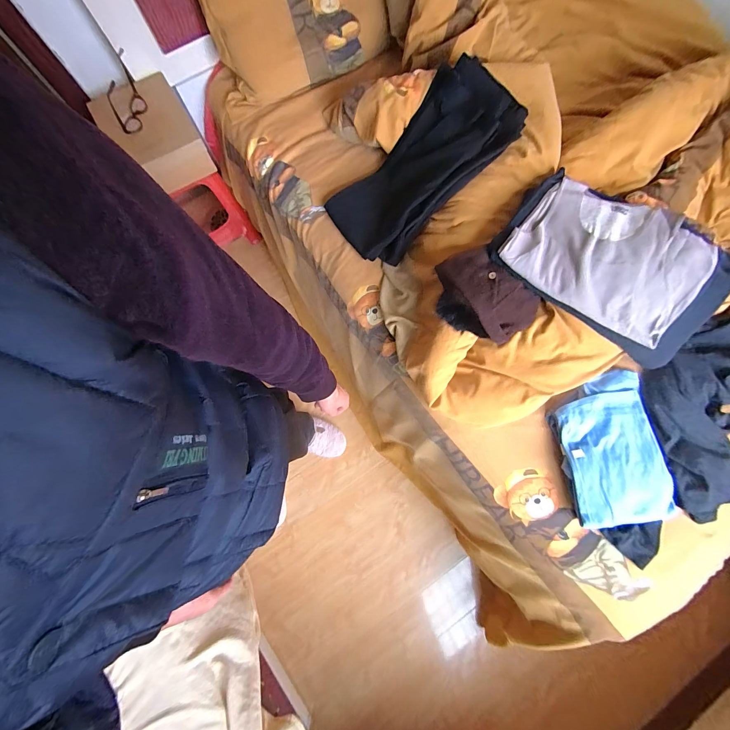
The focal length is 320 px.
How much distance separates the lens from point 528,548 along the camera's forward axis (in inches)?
29.59

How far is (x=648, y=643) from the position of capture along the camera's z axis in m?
1.178

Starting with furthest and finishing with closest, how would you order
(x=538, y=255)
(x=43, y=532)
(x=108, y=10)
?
(x=108, y=10) → (x=538, y=255) → (x=43, y=532)

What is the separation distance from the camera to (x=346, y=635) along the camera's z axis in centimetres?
111.3

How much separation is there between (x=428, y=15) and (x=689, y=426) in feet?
3.818

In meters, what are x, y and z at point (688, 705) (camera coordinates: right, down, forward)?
(1.055, 1.112, 1.040)

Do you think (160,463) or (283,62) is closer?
(160,463)

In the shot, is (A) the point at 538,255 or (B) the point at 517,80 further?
(B) the point at 517,80

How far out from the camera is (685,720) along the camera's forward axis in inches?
39.85

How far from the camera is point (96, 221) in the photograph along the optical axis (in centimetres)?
12.3

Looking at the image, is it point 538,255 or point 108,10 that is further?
point 108,10

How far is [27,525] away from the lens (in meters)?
0.121

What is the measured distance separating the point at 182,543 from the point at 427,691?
1302 millimetres

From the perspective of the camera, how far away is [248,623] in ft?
2.925

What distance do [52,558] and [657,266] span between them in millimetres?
953

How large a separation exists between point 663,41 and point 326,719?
2.355m

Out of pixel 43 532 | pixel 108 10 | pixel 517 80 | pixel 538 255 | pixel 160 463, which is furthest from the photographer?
pixel 108 10

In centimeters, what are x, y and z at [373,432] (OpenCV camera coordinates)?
(3.4, 26.8, 127.3)

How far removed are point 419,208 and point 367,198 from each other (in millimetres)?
181

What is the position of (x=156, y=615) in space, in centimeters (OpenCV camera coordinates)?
(-13.7, 16.5, 21.0)

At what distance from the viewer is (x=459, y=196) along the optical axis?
2.660 feet

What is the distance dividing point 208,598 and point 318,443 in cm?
68.4

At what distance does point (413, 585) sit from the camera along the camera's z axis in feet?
3.723
